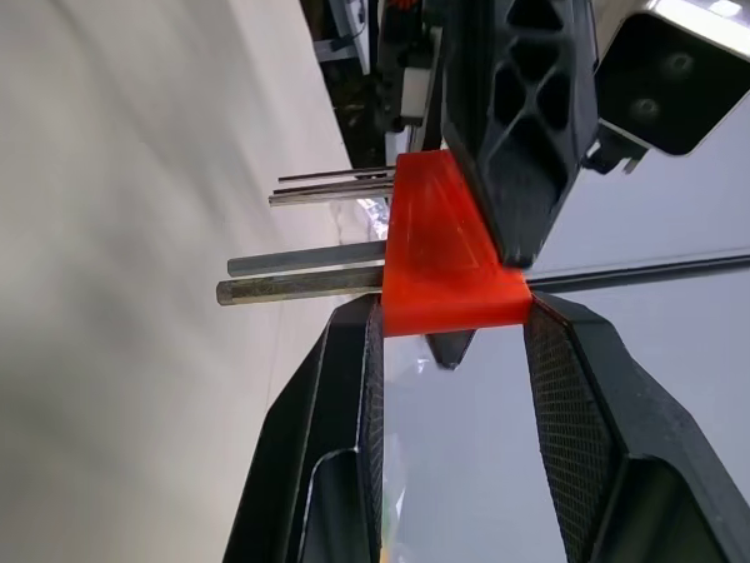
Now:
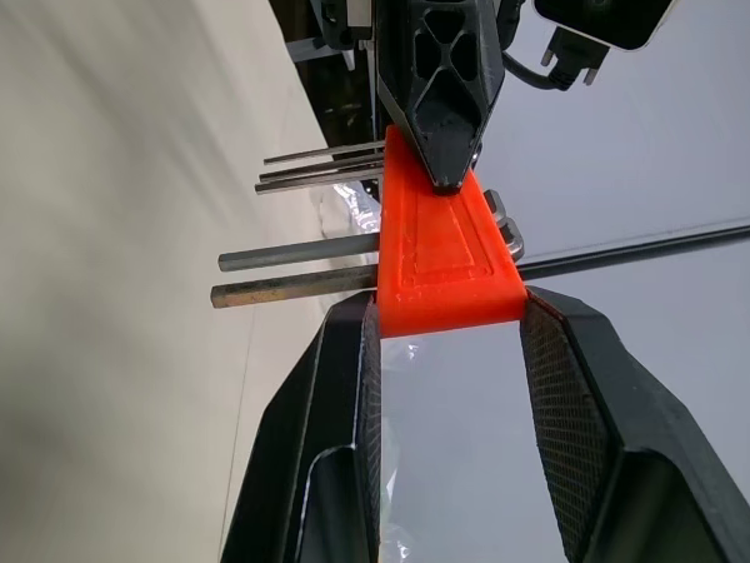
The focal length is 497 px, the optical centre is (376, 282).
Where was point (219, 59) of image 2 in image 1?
[258, 70]
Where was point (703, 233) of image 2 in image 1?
[707, 259]
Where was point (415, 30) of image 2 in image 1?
moved
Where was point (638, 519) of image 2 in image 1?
on the gripper
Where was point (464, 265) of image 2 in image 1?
moved
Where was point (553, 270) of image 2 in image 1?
[558, 289]
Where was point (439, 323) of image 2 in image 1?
on the gripper
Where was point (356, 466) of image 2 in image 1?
on the gripper
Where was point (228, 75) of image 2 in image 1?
[265, 86]
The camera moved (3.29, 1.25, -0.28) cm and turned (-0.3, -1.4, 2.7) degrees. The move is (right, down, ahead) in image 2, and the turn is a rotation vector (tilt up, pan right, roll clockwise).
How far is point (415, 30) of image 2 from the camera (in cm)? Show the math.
Match in image 1: it moved, so can't triangulate
Depth ~ 10.0 cm
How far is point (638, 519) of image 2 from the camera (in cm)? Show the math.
Match in image 1: it moves with the camera, so can't triangulate
Depth ~ 6.0 cm
